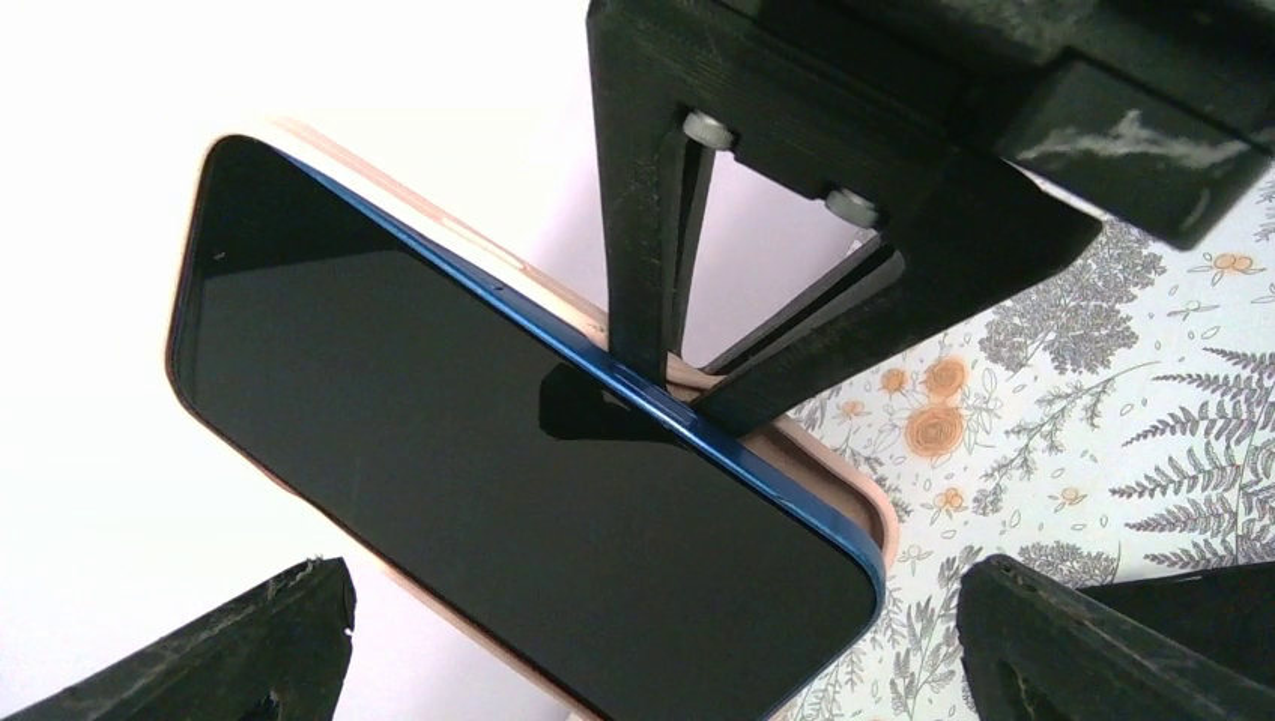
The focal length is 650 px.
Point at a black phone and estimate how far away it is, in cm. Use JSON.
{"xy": [644, 562], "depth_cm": 11.8}
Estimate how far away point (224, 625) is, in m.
0.071
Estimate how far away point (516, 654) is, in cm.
13.6
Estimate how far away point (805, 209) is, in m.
0.562
